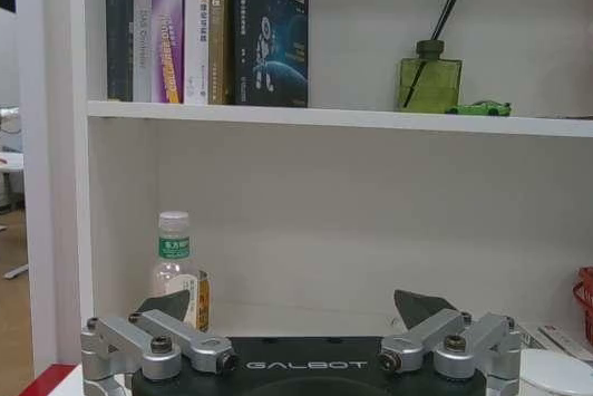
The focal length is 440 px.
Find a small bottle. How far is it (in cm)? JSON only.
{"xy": [428, 90], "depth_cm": 67.1}
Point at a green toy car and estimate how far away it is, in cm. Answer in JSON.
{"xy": [485, 107], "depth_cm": 55.2}
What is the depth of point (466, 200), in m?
0.73
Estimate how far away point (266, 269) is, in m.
0.79
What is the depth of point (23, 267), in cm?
236.9
